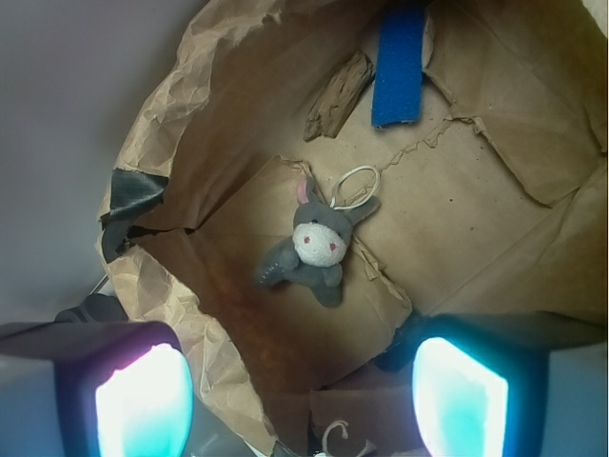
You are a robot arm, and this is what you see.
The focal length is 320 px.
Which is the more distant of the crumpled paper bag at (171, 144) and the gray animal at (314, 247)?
the gray animal

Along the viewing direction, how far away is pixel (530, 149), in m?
0.181 metres

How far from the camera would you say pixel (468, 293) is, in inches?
7.6 inches

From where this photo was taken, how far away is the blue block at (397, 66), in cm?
18.1 centimetres

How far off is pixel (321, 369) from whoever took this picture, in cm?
22.0 centimetres

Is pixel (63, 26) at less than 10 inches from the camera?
yes

